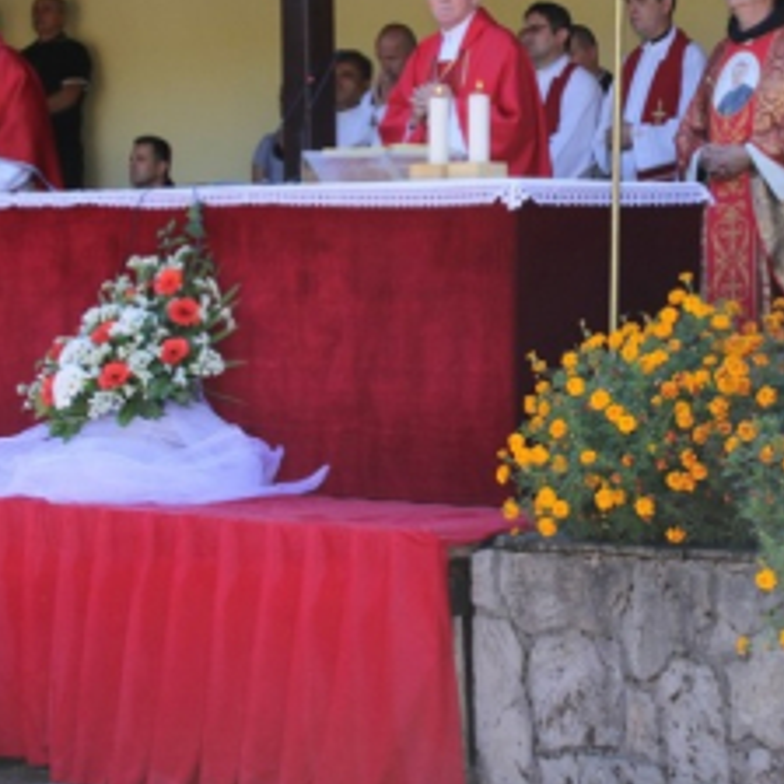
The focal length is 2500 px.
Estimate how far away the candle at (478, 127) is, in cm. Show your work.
Endpoints: (479, 90), (478, 163)
True size: about 21.8 cm
Size in the image = sqrt((479 - 478)^2 + (163 - 90)^2) = 73 px
Depth = focal length * true size / size in the image = 2500 * 21.8 / 73 = 746.6 cm
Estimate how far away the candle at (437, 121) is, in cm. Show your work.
Endpoints: (438, 86), (438, 164)
True size: about 23.4 cm
Size in the image = 164 - 86 = 78 px
Depth = focal length * true size / size in the image = 2500 * 23.4 / 78 = 750.0 cm
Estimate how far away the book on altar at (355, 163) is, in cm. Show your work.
Endpoints: (301, 166), (425, 161)
True size: about 37.4 cm
Size in the image = sqrt((425 - 301)^2 + (166 - 161)^2) = 124 px
Depth = focal length * true size / size in the image = 2500 * 37.4 / 124 = 754.0 cm
